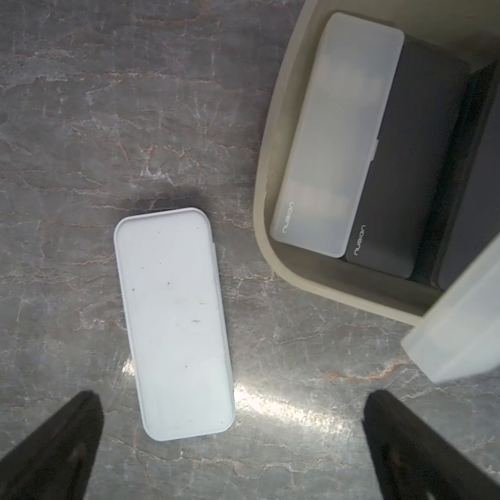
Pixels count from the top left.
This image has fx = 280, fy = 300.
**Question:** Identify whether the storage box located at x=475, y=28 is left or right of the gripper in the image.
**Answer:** Right

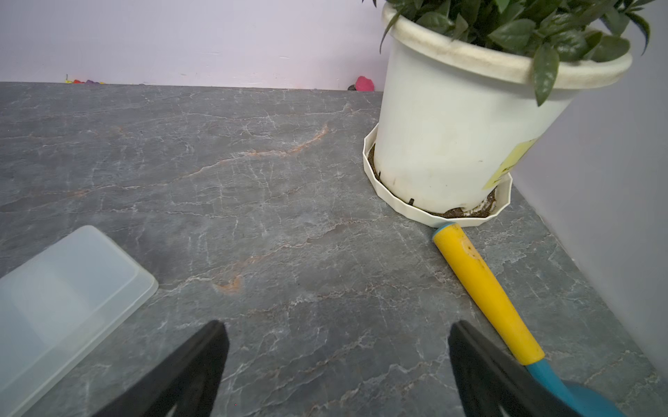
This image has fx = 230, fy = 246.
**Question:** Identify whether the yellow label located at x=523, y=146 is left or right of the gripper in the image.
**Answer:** Right

